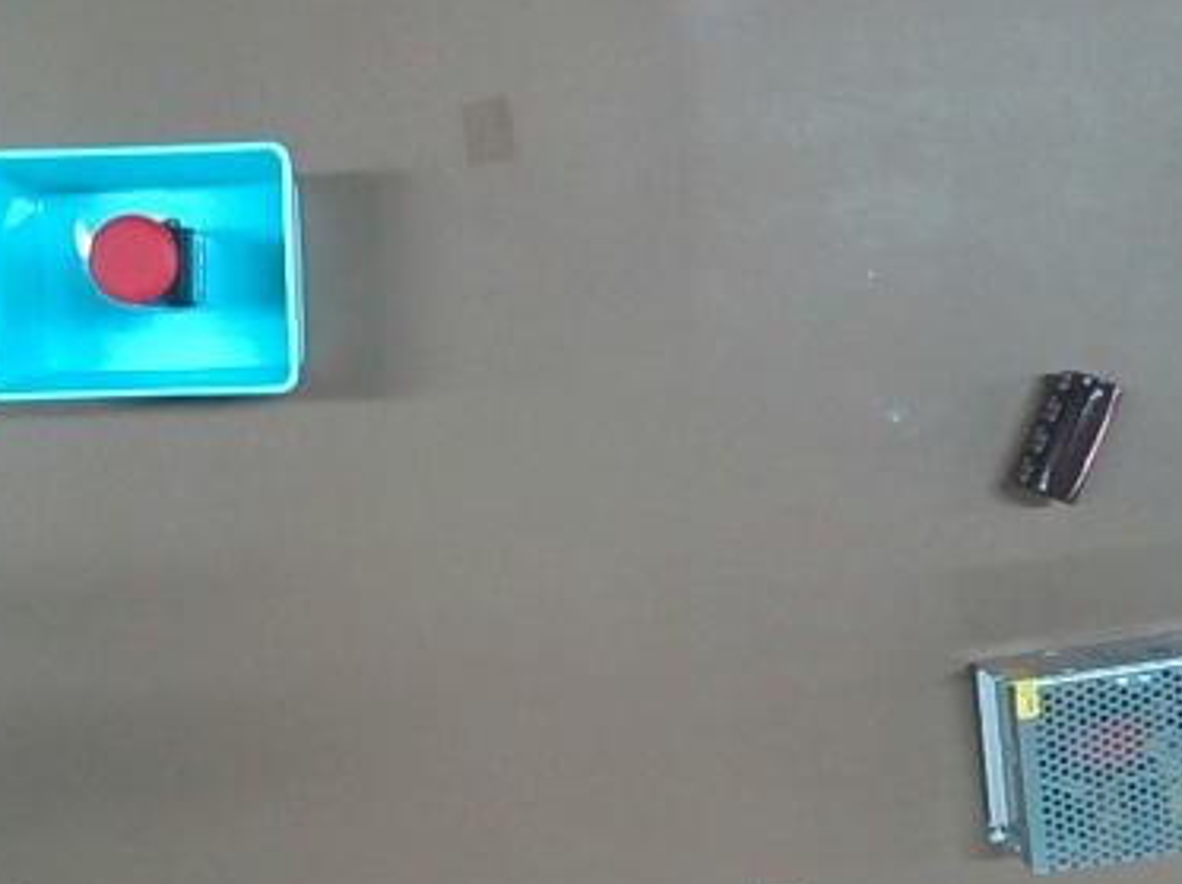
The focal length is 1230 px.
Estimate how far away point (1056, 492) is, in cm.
59.0
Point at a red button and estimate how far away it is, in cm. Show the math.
Pixel: (134, 255)
Edges: (90, 259), (179, 259)
Size in pixels = 179 − 90 = 89 px
True size ≈ 3.7 cm
Depth = focal length × true size ÷ size in pixels = 1230 × 3.7 ÷ 89 = 51.1 cm
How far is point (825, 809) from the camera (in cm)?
63.1
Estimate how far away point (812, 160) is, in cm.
59.6
